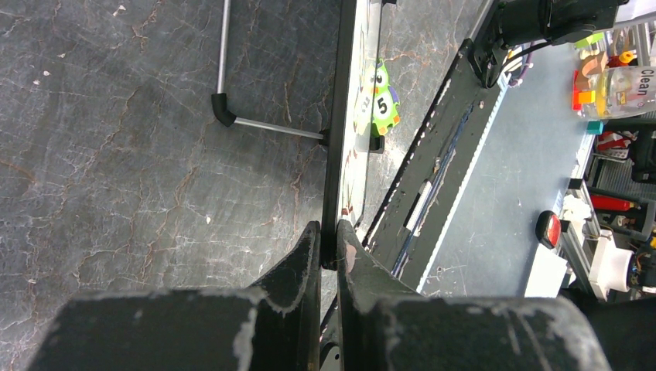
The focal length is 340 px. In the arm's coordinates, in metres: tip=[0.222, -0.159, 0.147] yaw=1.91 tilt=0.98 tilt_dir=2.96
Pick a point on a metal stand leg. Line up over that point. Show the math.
Metal stand leg: at (226, 117)
Going straight down, the gripper lands at: (222, 199)
Gap right in the image ≈ 0.003 m
Gap up in the image ≈ 0.064 m
Image right, in the arm's axes = (cos(yaw), sin(yaw)) = (cos(1.91), sin(1.91)) = (-0.333, 0.943)
Image up, in the arm's axes = (-sin(yaw), cos(yaw)) = (-0.943, -0.333)
Move = gap right × image right + gap up × image up = 0.003 × (-0.333, 0.943) + 0.064 × (-0.943, -0.333) = (-0.061, -0.018) m
Goal = tip + move = (0.222, -0.159) + (-0.061, -0.018) = (0.161, -0.177) m
Distance to move = √((-0.061)² + (-0.018)²) = 0.064 m
Lined up already (within 0.02 m)? 0.064 ≥ 0.02, so no
